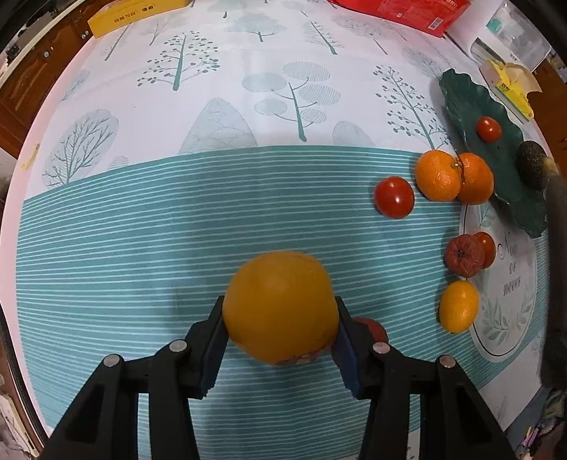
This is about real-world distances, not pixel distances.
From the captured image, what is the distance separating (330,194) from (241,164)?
62 mm

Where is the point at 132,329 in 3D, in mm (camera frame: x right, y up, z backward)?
(-94, -61, -113)

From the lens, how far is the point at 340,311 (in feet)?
0.333

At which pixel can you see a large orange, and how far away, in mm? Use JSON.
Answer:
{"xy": [278, 305], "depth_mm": 82}

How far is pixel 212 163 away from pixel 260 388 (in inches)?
5.75

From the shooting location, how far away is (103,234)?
0.126 metres

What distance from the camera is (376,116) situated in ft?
0.578

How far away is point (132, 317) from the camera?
11.5 centimetres

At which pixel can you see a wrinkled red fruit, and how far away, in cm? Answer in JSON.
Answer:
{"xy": [464, 255], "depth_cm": 12.7}

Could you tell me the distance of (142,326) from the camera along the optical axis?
0.115 metres

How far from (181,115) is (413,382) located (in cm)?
21.3

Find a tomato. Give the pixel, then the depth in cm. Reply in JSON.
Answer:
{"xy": [394, 197], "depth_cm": 13.1}

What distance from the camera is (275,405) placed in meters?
0.112

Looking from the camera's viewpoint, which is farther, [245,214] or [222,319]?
[245,214]

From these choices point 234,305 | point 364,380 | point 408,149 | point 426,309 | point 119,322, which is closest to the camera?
point 364,380

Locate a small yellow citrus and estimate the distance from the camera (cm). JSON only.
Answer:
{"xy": [459, 307], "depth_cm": 11.5}

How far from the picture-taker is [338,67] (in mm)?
191

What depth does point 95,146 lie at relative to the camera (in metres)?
0.142

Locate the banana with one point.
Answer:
(564, 230)

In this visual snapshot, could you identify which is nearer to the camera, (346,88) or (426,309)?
(426,309)

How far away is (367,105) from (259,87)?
0.312 feet

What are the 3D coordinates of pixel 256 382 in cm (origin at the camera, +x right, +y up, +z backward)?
(-1.5, -8.9, -11.5)
